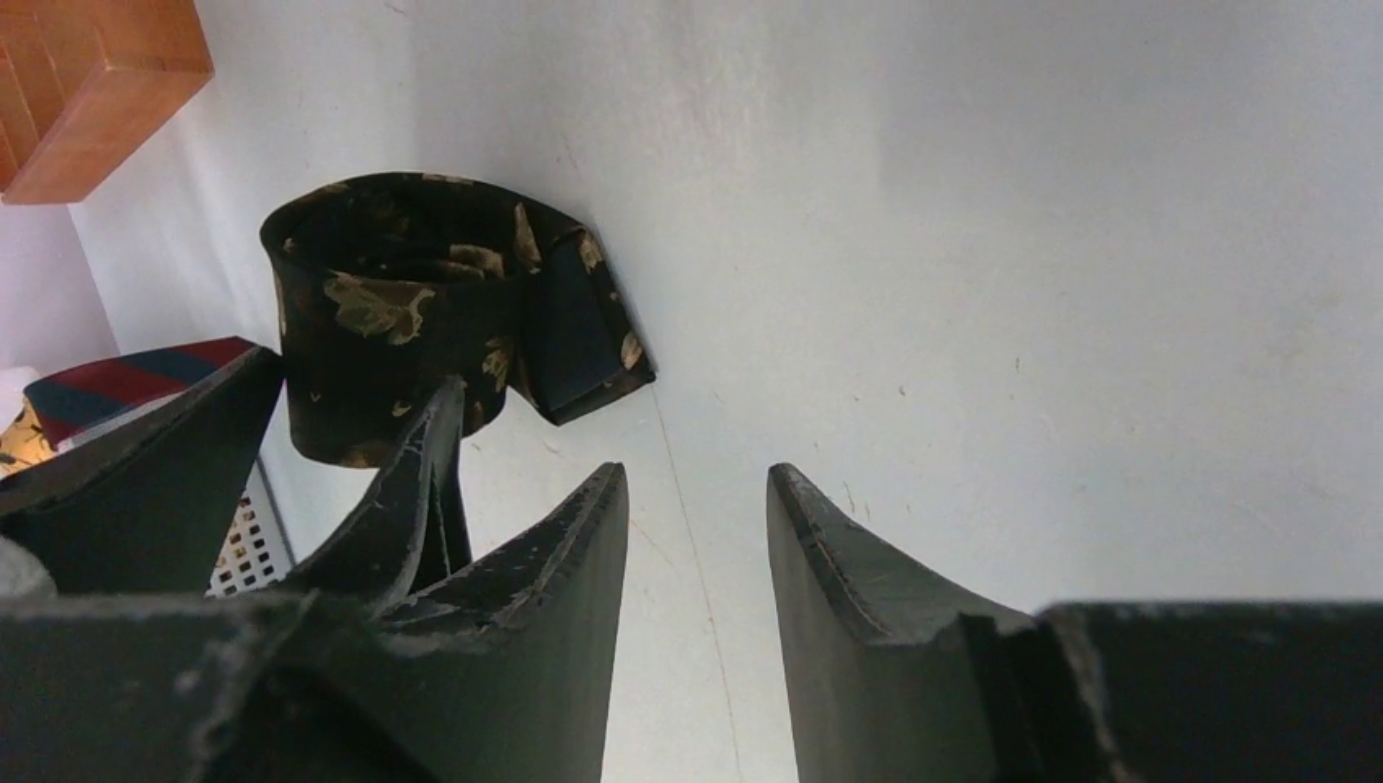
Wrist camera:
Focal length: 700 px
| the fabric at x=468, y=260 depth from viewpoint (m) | 0.25 |
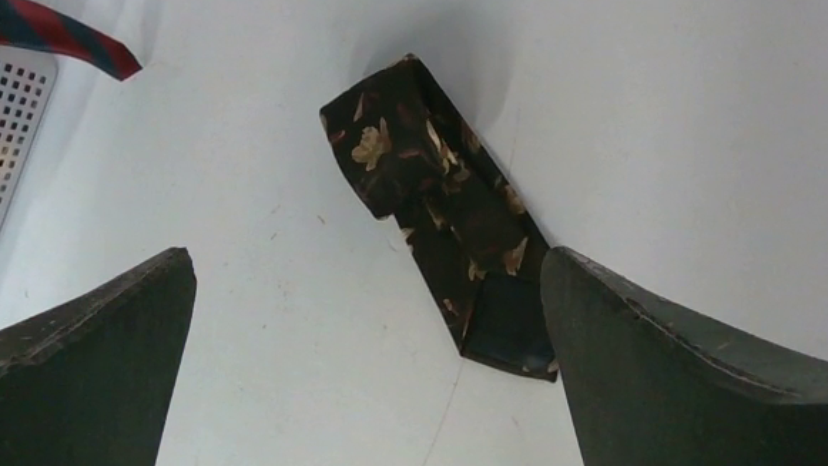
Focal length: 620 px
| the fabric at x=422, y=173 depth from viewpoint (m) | 0.34 |
